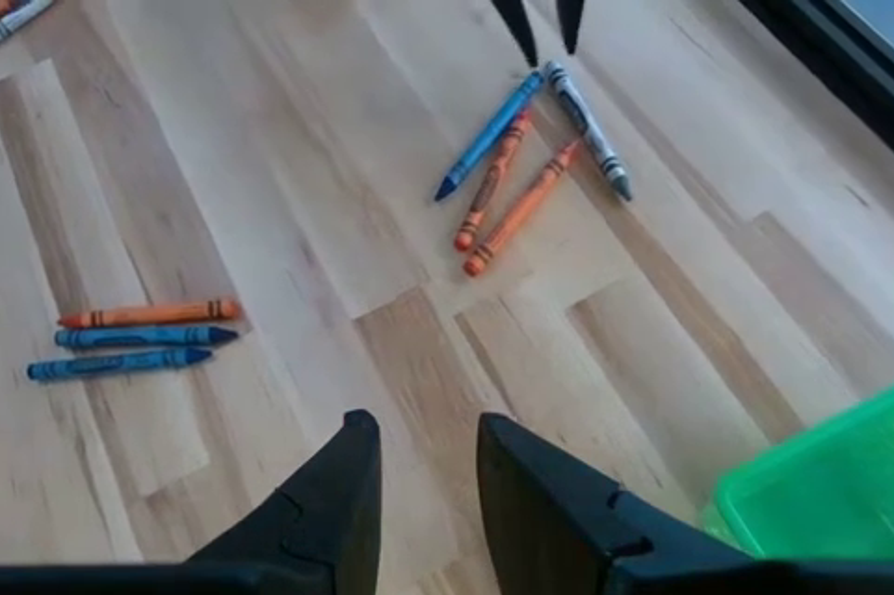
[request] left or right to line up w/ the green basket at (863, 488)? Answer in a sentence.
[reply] The answer is right.
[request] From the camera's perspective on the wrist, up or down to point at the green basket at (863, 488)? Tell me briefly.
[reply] Needs to go down.
